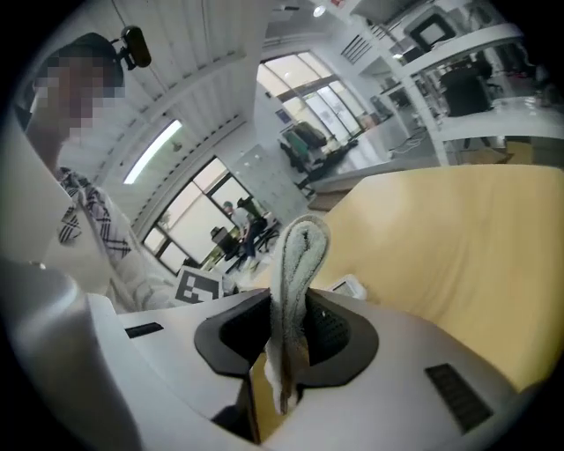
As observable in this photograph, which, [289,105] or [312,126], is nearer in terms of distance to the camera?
[312,126]

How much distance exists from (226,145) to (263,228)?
91.65 inches

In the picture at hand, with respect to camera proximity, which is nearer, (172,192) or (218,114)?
(218,114)

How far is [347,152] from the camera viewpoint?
3.21 m

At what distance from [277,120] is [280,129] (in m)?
0.31

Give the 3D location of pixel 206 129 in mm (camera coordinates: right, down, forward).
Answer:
(-1920, -2225, 2410)

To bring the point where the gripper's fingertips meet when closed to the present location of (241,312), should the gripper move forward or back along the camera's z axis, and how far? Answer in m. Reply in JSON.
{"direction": "back", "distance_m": 0.042}

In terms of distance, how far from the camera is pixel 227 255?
2886mm

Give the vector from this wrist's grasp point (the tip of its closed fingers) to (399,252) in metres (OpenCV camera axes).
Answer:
(0.181, -0.009, 0.067)

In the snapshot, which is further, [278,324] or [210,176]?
[210,176]

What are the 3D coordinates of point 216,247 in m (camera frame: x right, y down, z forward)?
(-1.994, 0.611, 3.351)

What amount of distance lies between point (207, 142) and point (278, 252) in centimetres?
396.2

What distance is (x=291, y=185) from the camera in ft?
10.00

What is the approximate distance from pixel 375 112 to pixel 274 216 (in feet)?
18.28

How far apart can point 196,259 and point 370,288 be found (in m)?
4.22

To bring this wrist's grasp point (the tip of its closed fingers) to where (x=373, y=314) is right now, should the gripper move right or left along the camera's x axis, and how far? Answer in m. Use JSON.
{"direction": "right", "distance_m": 0.056}

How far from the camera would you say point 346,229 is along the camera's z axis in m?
0.32

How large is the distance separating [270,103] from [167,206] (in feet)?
12.89

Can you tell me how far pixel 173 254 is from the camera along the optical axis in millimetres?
3099

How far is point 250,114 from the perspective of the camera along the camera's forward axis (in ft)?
8.73

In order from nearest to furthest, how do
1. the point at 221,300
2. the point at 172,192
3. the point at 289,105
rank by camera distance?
the point at 221,300, the point at 172,192, the point at 289,105

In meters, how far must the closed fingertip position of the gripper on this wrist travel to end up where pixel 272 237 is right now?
2.87

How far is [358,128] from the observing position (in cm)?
398.0

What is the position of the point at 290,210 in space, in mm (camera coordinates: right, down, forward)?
(23, -326, 3126)

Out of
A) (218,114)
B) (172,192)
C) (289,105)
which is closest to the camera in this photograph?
(218,114)

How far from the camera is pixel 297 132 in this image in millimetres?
2840

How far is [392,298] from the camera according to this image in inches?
5.27
